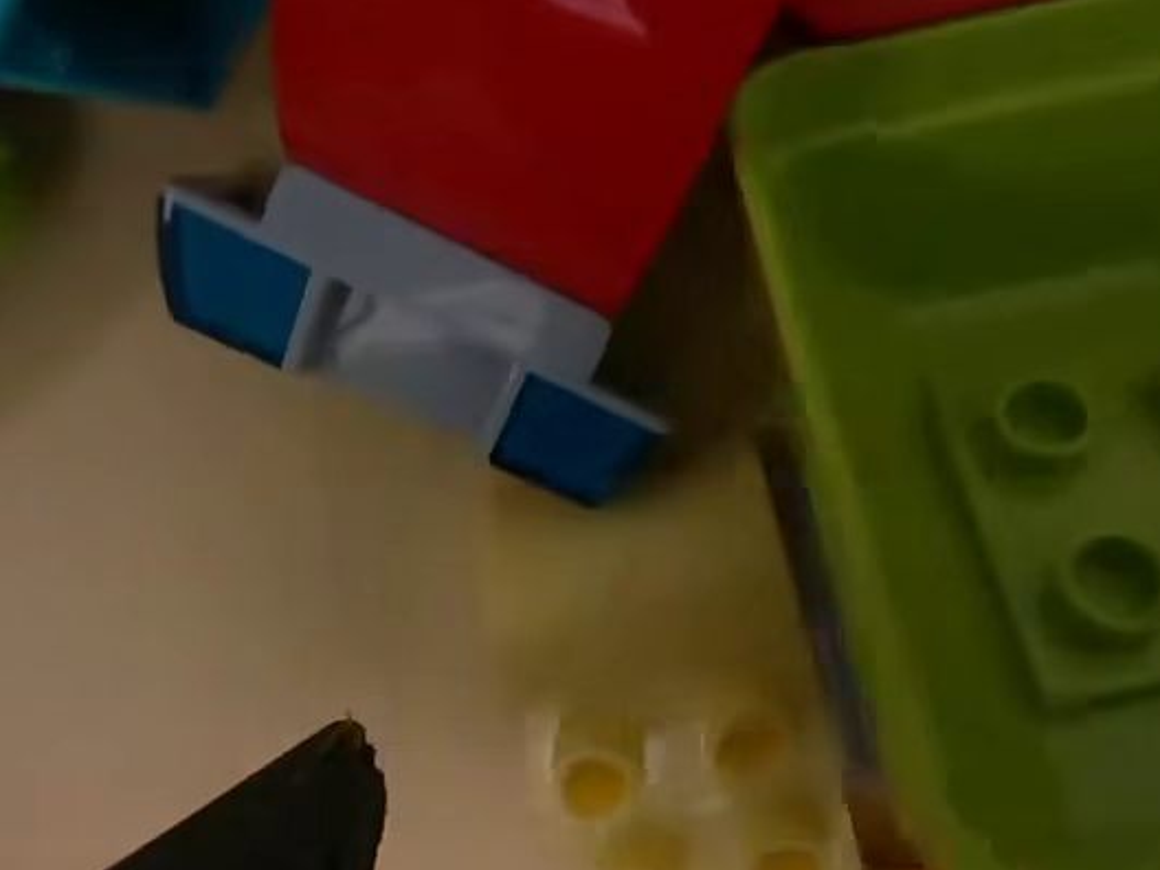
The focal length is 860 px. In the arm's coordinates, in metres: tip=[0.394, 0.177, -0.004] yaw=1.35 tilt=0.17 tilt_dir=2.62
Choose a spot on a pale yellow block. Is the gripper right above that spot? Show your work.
Pale yellow block: pixel (666, 774)
Going straight down, the gripper lands at: (688, 772)
Offset right in the image ≈ -0.003 m
Offset up in the image ≈ 0.002 m
Image right, in the arm's axes = (cos(yaw), sin(yaw)) = (cos(1.35), sin(1.35)) = (0.219, 0.976)
Image up, in the arm's axes = (-sin(yaw), cos(yaw)) = (-0.976, 0.219)
Move = offset right × image right + offset up × image up = -0.003 × (0.219, 0.976) + 0.002 × (-0.976, 0.219) = (-0.003, -0.002) m
New position = tip + move = (0.394, 0.177) + (-0.003, -0.002) = (0.391, 0.175) m
Length of the move = √((-0.003)² + (-0.002)²) = 0.004 m
Lined up (within 0.02 m)? 0.004 < 0.02, so yes
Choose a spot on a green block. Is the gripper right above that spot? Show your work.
Green block: pixel (1108, 455)
Going straight down, the gripper lands at: (688, 772)
Offset right in the image ≈ 0.040 m
Offset up in the image ≈ 0.038 m
Image right, in the arm's axes = (cos(yaw), sin(yaw)) = (cos(1.35), sin(1.35)) = (0.219, 0.976)
Image up, in the arm's axes = (-sin(yaw), cos(yaw)) = (-0.976, 0.219)
Move = offset right × image right + offset up × image up = 0.040 × (0.219, 0.976) + 0.038 × (-0.976, 0.219) = (-0.028, 0.047) m
New position = tip + move = (0.394, 0.177) + (-0.028, 0.047) = (0.366, 0.224) m
Length of the move = √((-0.028)² + 0.047²) = 0.055 m
Lined up (within 0.02 m)? 0.055 ≥ 0.02, so no
